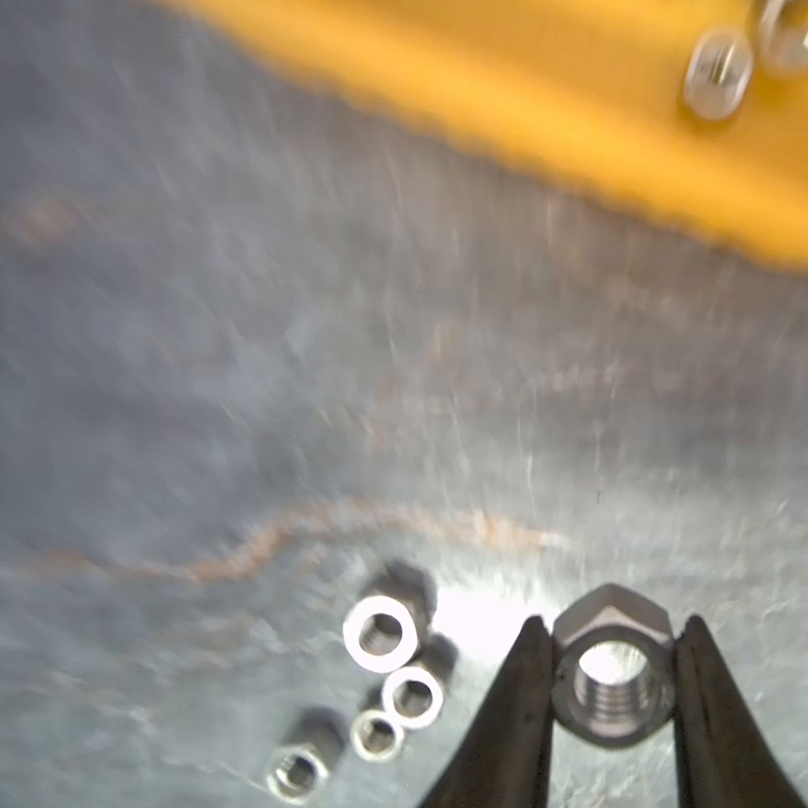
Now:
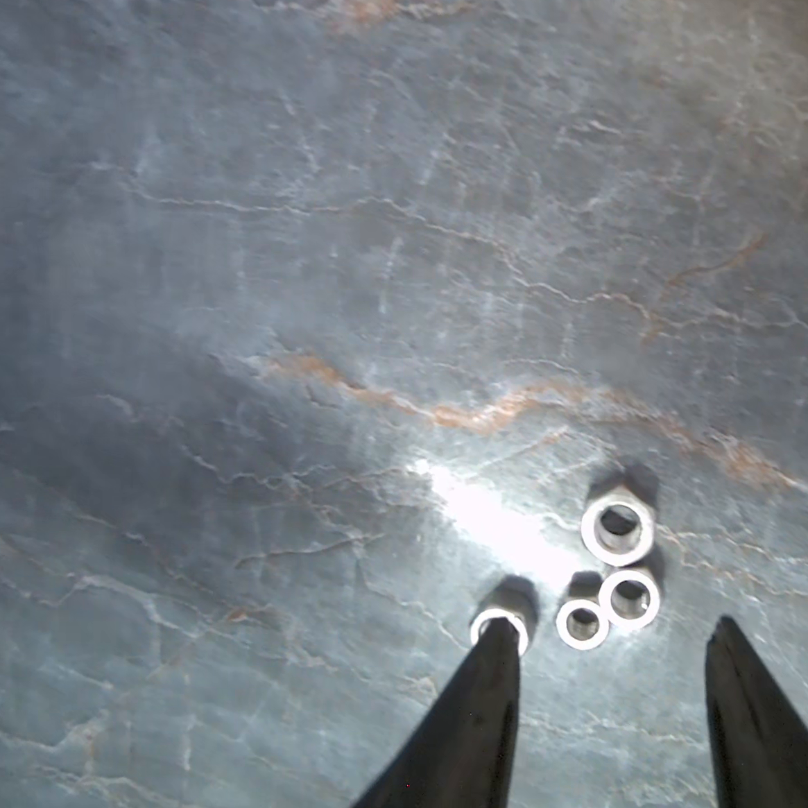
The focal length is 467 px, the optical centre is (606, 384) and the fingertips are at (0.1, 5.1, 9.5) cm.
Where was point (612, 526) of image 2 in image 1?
[389, 628]
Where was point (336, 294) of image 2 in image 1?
[68, 486]
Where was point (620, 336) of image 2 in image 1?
[348, 449]
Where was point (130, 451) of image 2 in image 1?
out of view
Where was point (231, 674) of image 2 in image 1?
out of view
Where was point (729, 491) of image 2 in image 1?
[490, 561]
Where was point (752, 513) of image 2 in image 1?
[517, 576]
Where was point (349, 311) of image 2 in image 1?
[84, 498]
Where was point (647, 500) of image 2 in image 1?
[410, 595]
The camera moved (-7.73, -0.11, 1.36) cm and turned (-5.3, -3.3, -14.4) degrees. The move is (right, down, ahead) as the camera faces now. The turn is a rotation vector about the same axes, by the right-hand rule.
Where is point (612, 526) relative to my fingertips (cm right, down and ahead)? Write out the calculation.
In image 1: (389, 628)
Lens distortion: small
Corrected for the turn = (389, 628) rotated by (5.3, 3.3, 14.4) degrees = (383, 517)
Parallax in x = 383 - 612 = -229 px
Pixels from centre = 383 - 606 = -223 px
Depth = (focal length × move right - pixels from centre × move ahead) / parallax = (467 × (-7.73) - (-223) × 1.36) / (-229) = (-3609.91 - (-303.28)) / (-229) = -3306.63 / (-229) = 14.4 cm
Right of the camera ≈ 0.2 cm
Down from the camera ≈ 4.1 cm
From the fingertips = (right, down, depth) - fingertips = (0.2, 4.1, 14.4) - (0.1, 5.1, 9.5) = (0.1, -1.0, 4.9) cm
If I closed now, would that point be between the fingertips? no
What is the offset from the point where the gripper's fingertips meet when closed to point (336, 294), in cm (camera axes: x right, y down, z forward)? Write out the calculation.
In image 1: (68, 486)
Lens distortion: small
Corrected for the turn = (68, 486) rotated by (5.3, 3.3, 14.4) degrees = (125, 313)
Parallax in x = 125 - 336 = -211 px
Pixels from centre = 125 - 606 = -481 px
Depth = (focal length × move right - pixels from centre × move ahead) / parallax = (467 × (-7.73) - (-481) × 1.36) / (-211) = (-3609.91 - (-654.16)) / (-211) = -2955.75 / (-211) = 14.0 cm
Right of the camera ≈ -8.1 cm
Down from the camera ≈ -2.5 cm
From the fingertips = (right, down, depth) - fingertips = (-8.1, -2.5, 14.0) - (0.1, 5.1, 9.5) = (-8.2, -7.6, 4.5) cm
If I closed now, would that point be between the fingertips? no
